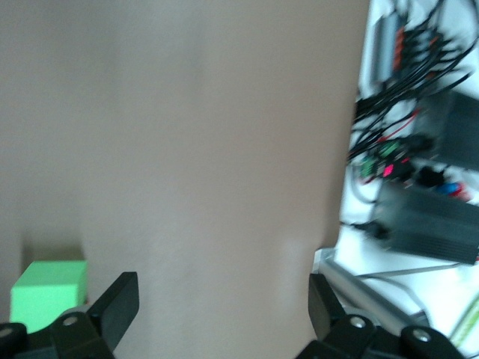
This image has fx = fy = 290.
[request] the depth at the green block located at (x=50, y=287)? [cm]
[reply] 30.9
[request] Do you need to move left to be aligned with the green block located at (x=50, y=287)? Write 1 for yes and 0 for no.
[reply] 1
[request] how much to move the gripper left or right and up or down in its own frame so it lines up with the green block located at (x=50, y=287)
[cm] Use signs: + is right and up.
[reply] [-19.6, -6.3]
